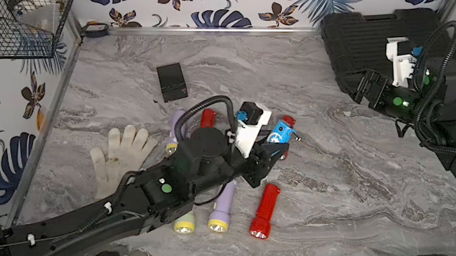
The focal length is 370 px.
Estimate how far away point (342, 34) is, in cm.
112.8
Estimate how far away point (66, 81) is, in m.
1.168
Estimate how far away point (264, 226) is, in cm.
82.2
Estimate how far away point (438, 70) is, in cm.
57.8
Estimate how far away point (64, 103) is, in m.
1.073
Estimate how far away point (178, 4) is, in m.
1.207
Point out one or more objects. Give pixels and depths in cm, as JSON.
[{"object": "red flashlight front row", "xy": [260, 227], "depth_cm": 81.3}, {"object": "small black box", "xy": [171, 77], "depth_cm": 107.4}, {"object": "black tape roll", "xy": [92, 29], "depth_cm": 124.7}]
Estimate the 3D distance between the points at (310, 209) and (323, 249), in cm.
8.9
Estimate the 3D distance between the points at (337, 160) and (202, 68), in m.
0.475
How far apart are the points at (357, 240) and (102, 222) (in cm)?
59.1
